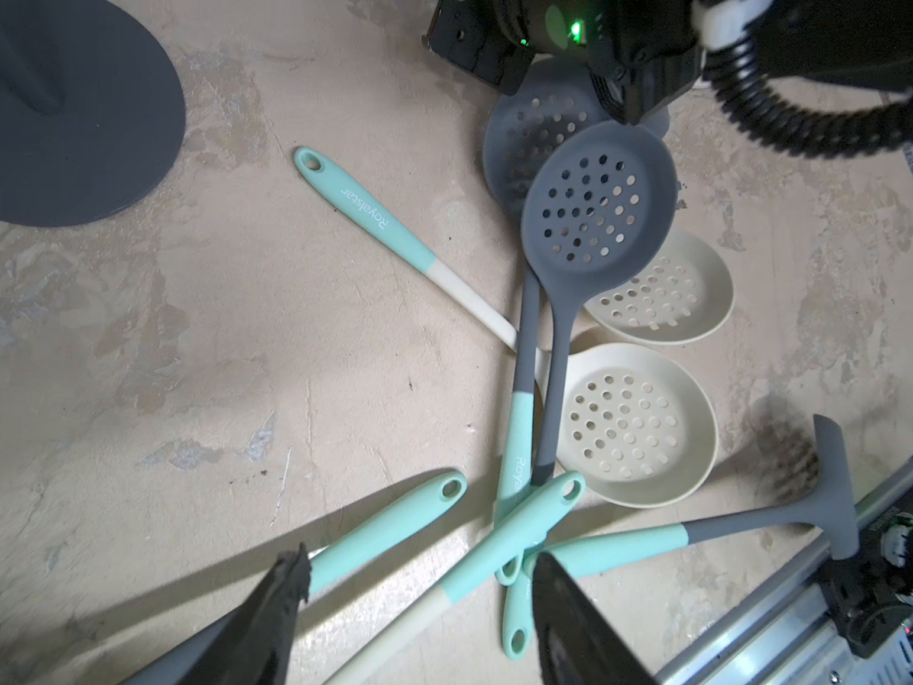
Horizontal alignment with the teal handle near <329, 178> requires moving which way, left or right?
left

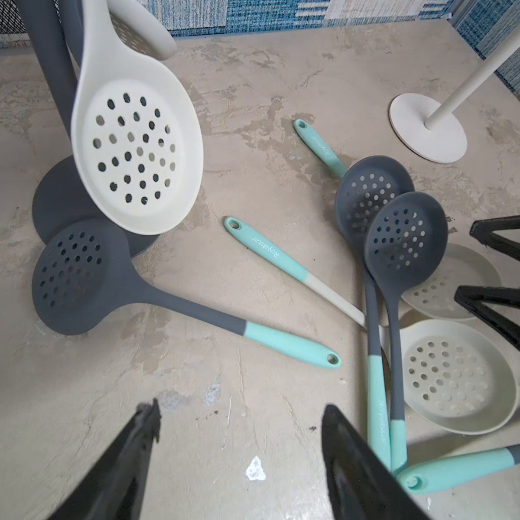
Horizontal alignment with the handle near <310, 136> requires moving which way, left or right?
right

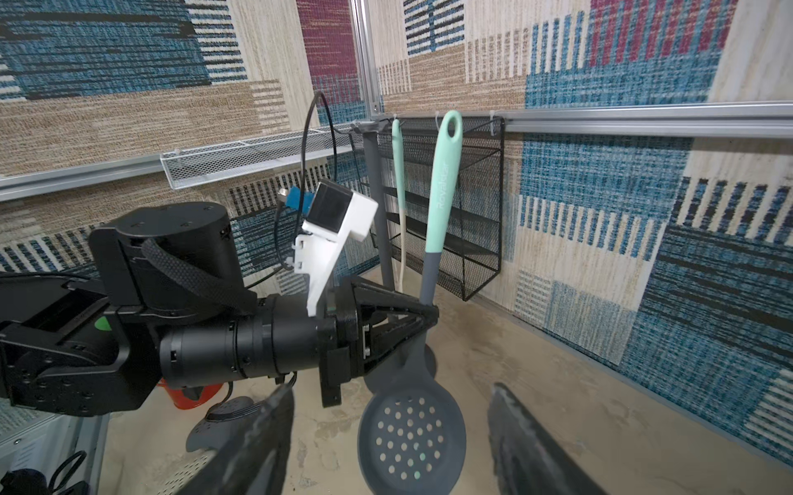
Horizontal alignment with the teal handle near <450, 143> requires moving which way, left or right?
right

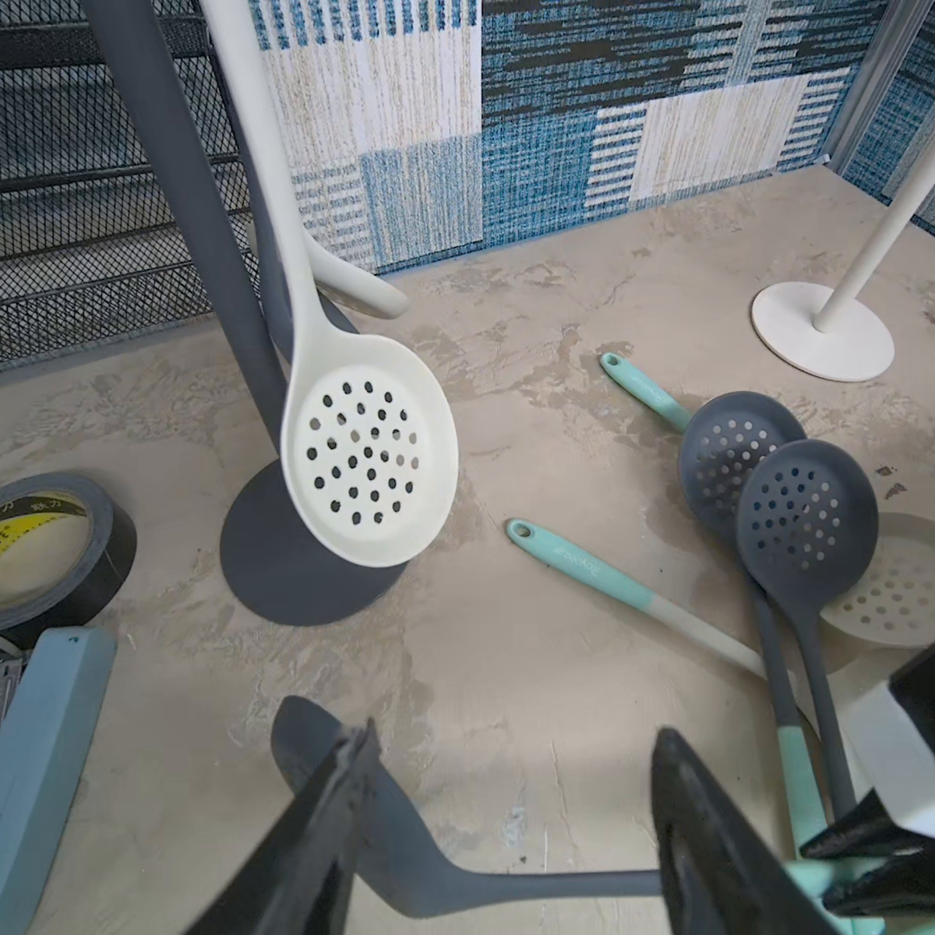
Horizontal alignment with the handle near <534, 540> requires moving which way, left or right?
right

